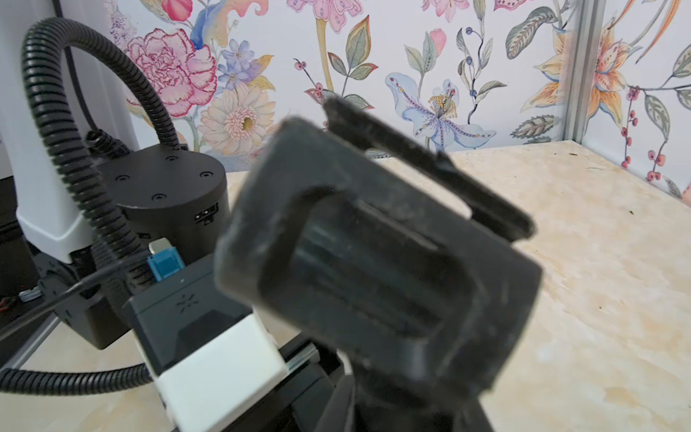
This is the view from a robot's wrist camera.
How far apart are point x=530, y=182 and point x=283, y=37 in real space, point to point?
about 45.3 centimeters
Estimate, in the real 3D scene, the distance from point x=365, y=394 to point x=333, y=93.
about 62.6 centimeters
For this image, determine the depth of point x=575, y=222.
about 41.2 centimeters
Does the camera see point x=283, y=37 at a greater distance than point x=530, y=182?
yes
What's the range from the camera to point x=346, y=24?
about 60.3 centimeters
